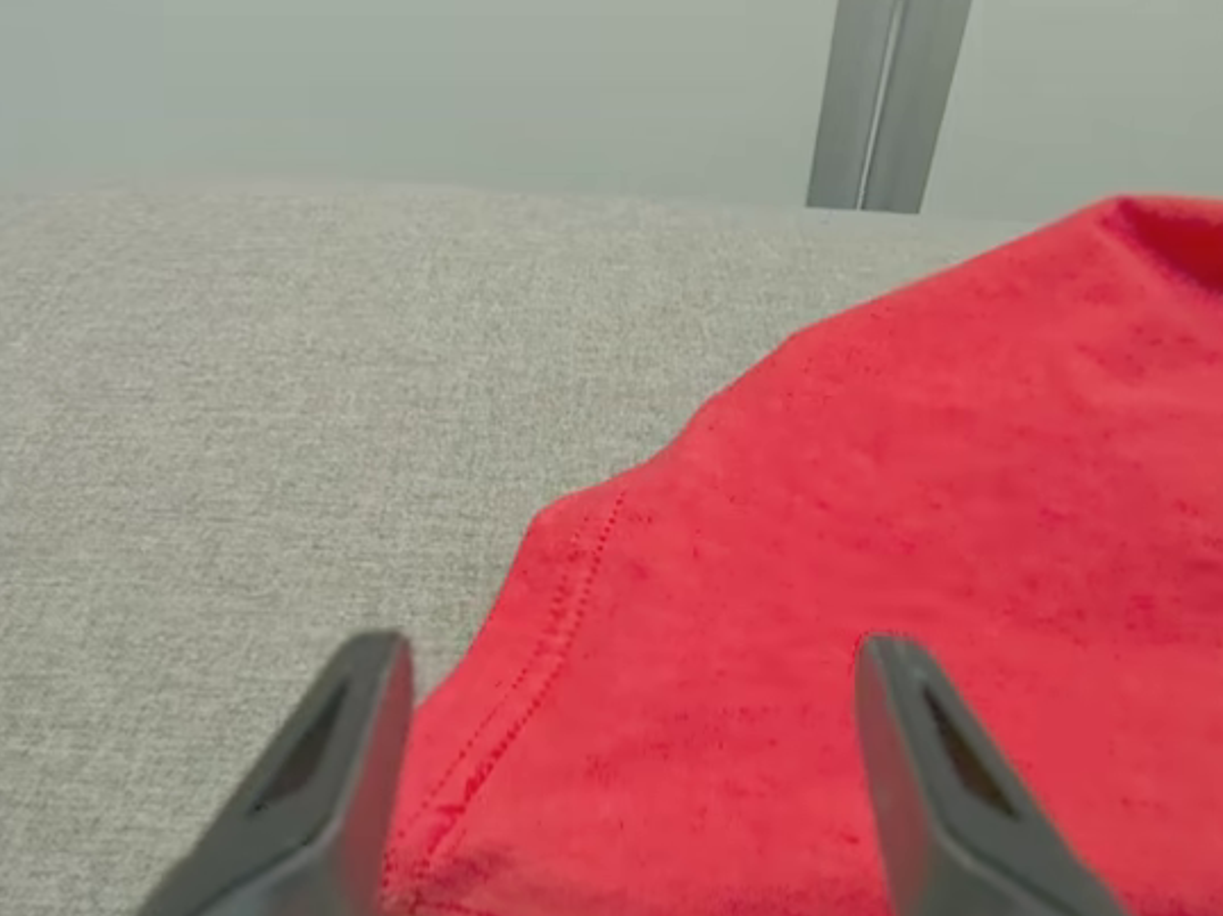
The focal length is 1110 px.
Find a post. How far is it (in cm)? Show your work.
Pixel: (894, 30)
Opposite edges: (836, 5), (964, 26)
Span in pixels = √((964 − 836)² + (26 − 5)²) = 130 px
Real span ≈ 7.3 cm
Depth = focal length × real span / span in pixels = 1110 × 7.3 / 130 = 62.3 cm
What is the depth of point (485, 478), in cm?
24.4
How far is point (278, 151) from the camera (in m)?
0.69
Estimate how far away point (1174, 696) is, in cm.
18.1
